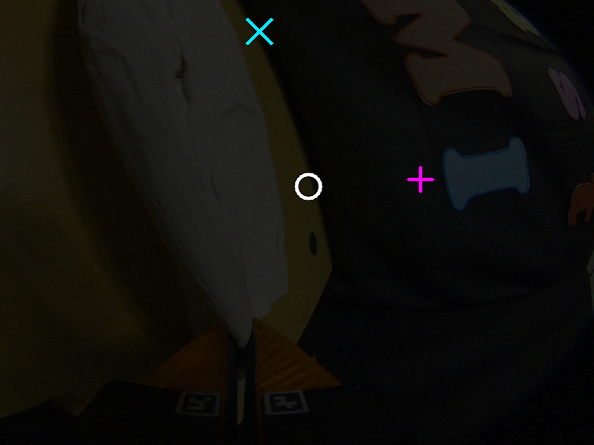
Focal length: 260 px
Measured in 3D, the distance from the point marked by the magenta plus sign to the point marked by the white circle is 31 cm.
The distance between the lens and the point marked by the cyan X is 54 cm.
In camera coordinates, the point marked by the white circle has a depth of 63 cm.
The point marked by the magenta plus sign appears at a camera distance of 62 cm.
